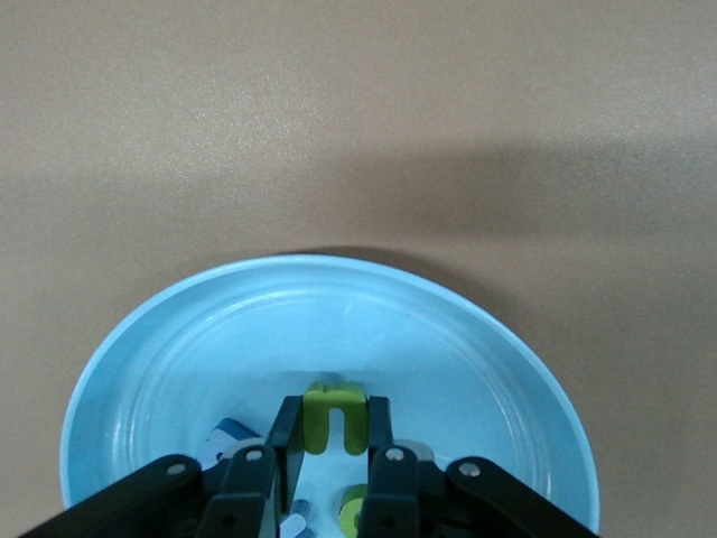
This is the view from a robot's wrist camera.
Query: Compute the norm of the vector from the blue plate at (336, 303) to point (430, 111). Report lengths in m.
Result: 0.075 m
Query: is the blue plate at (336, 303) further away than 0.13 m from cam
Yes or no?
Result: Yes
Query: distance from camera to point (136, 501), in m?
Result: 0.097 m
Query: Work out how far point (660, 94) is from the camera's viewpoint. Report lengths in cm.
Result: 14.2 cm
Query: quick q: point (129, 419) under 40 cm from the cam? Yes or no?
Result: Yes
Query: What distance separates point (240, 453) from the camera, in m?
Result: 0.119 m
